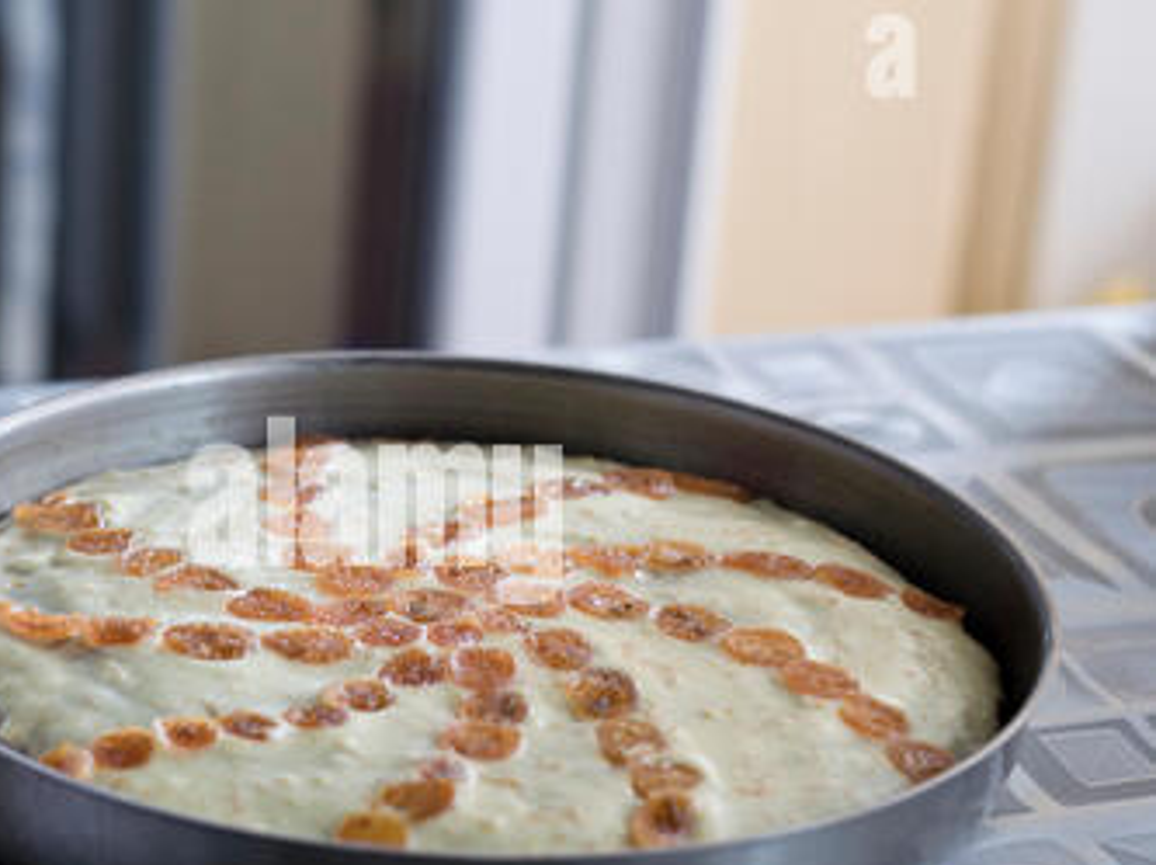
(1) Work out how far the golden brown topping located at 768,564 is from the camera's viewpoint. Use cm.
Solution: 93.0
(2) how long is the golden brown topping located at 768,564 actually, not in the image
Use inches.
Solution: 1.1
